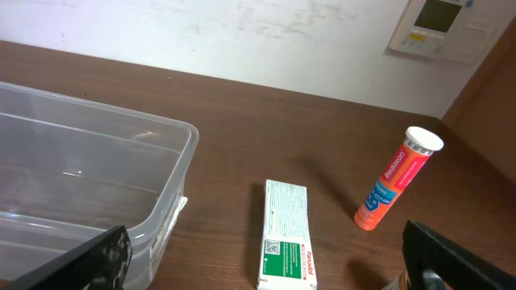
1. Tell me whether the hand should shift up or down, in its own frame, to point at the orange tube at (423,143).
down
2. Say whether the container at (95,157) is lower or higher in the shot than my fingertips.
higher
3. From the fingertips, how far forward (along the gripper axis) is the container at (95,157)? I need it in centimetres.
17.0
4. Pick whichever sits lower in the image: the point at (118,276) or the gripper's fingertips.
the point at (118,276)
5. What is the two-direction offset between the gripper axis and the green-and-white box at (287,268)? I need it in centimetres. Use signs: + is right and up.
(2.7, -12.3)
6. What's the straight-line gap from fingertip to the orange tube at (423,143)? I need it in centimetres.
21.8
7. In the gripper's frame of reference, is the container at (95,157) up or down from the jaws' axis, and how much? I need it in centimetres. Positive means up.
-5.5
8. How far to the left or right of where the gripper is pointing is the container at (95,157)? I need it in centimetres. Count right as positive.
-17.0
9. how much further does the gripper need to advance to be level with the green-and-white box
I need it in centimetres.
9.1
